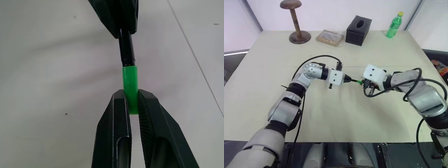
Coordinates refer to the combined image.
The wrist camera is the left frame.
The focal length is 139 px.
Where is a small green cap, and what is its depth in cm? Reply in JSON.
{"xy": [130, 87], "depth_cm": 9.5}
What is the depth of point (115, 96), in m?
0.08
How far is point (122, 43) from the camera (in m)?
0.10
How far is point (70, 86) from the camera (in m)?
0.17
